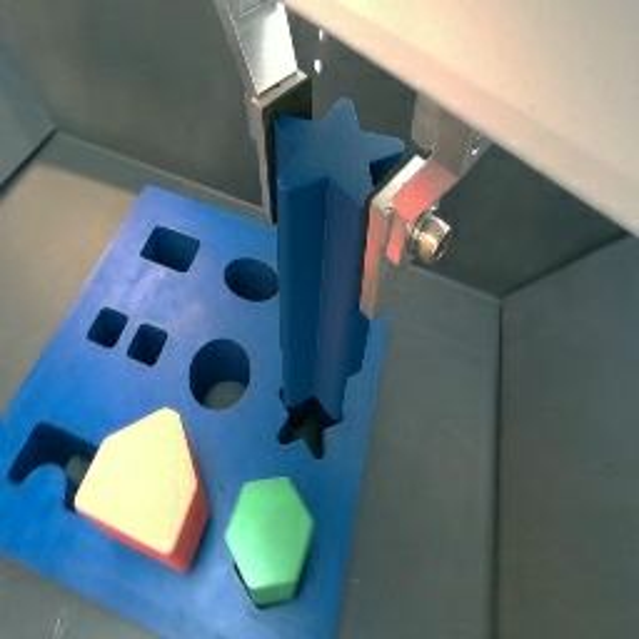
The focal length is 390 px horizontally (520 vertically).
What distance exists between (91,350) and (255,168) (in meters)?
0.207

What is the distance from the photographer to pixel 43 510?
0.746 feet

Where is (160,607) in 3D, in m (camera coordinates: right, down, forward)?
(-0.083, 0.118, 0.211)

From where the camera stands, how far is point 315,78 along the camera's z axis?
0.341 m

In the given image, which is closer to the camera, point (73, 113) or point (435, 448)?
point (435, 448)

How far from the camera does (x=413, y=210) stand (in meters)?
0.102

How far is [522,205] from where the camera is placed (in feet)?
1.099

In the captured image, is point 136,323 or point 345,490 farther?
point 136,323

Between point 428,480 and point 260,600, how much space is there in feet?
0.519

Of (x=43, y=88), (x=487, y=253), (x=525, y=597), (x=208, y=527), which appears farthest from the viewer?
(x=43, y=88)

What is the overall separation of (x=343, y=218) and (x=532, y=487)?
24.9 cm

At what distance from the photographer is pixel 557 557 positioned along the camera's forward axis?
0.250m

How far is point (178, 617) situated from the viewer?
21.0 centimetres

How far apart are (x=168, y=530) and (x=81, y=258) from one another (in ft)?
0.886

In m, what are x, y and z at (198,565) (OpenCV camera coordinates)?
(-0.065, 0.106, 0.221)

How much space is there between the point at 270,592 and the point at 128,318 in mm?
183

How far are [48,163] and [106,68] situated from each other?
105 mm

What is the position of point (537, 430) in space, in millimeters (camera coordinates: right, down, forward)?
(173, 64, 296)

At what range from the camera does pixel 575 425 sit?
0.278m

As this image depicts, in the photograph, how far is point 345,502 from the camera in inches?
9.56

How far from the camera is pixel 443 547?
0.282m

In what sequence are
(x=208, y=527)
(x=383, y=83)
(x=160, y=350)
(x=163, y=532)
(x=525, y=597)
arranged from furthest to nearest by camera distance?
(x=383, y=83) → (x=160, y=350) → (x=525, y=597) → (x=208, y=527) → (x=163, y=532)

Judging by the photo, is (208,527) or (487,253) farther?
(487,253)
